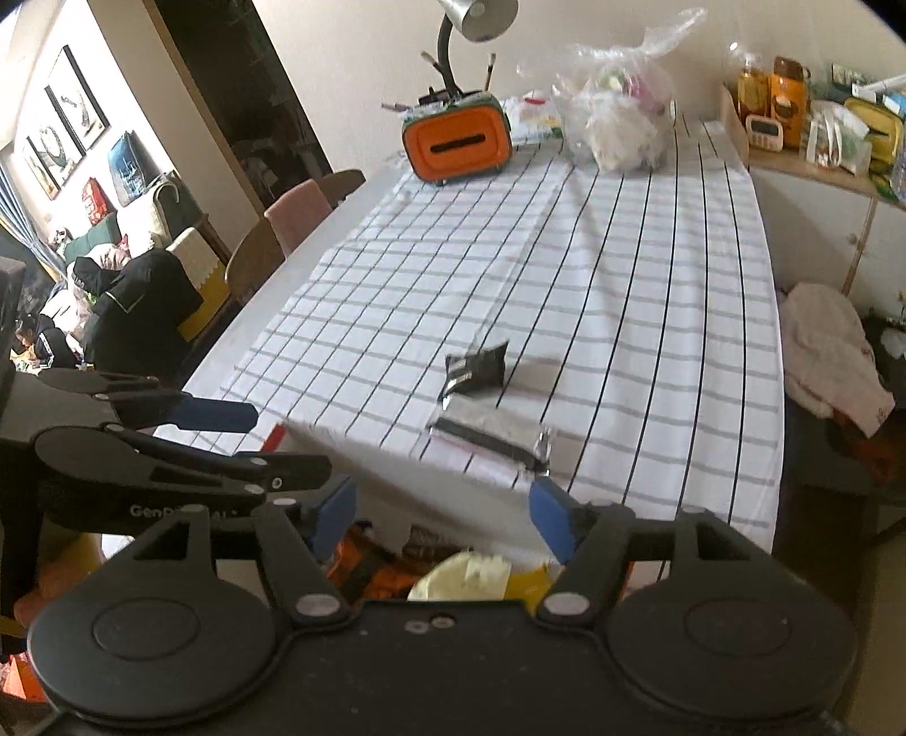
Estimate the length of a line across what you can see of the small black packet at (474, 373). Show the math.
True size ≈ 4.1 cm
Edges: (469, 353), (479, 393)
Apparent size = √((479 - 469)² + (393 - 353)²) = 41 px
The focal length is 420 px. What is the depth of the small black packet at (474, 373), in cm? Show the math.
Depth = focal length · true size / apparent size = 420 · 4.1 / 41 = 42.0 cm
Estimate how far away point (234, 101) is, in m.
2.462
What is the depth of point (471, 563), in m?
0.258
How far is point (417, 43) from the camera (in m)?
0.862
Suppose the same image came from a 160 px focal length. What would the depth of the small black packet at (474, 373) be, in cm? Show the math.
Depth = focal length · true size / apparent size = 160 · 4.1 / 41 = 16.0 cm
